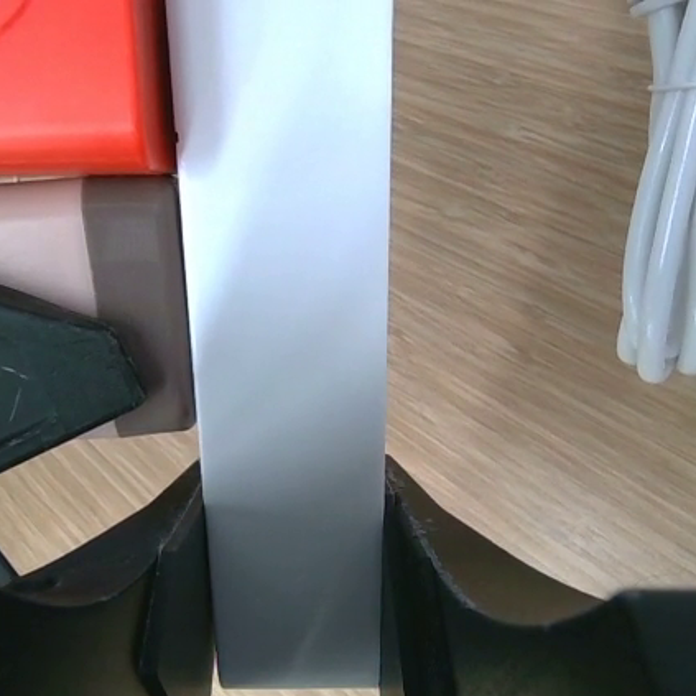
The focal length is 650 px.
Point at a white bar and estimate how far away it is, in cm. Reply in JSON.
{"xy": [280, 81], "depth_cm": 8.9}
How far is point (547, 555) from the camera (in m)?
0.237
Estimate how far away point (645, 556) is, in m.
0.218
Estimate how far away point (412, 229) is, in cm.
26.6
